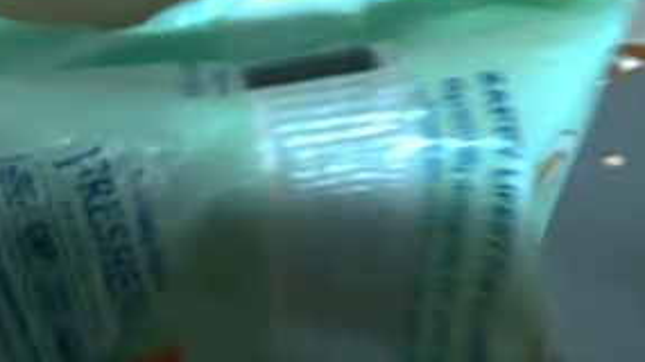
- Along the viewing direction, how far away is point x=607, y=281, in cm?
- 16.5 cm
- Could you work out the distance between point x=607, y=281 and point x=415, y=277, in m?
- 0.109 m
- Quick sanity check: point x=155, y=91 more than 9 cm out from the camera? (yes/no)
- no
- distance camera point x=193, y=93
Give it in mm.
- 66 mm
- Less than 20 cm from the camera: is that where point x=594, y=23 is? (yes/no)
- yes
